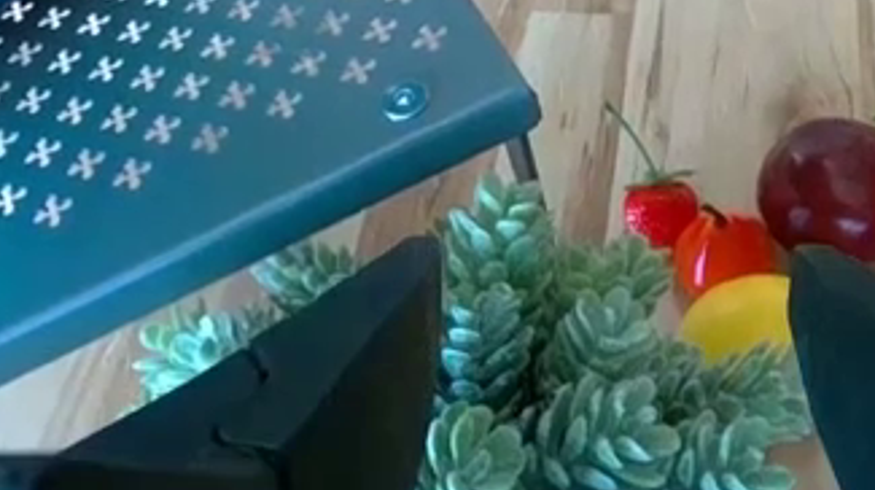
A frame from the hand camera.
<question>What's the left-right separation from the fingertips to the yellow lemon @ <739, 316>? Use inches. Roughly is fine. Positive means right.</question>
<answer>2</answer>
<question>side-to-side offset of the dark red pomegranate @ <841, 200> from fingertips
Use inches. Roughly is fine. Positive means right.</question>
<answer>3</answer>
<question>What's the forward offset of the dark red pomegranate @ <841, 200> from the fingertips along the tool axis? Use inches. Roughly is fine.</question>
<answer>6</answer>
<question>In this picture, how far from the camera is the yellow lemon @ <739, 316>? Use inches. Roughly is fine.</question>
<answer>10</answer>
<question>Which direction along the image's vertical axis must the gripper shift to point at the yellow lemon @ <739, 316>?</question>
<answer>down</answer>
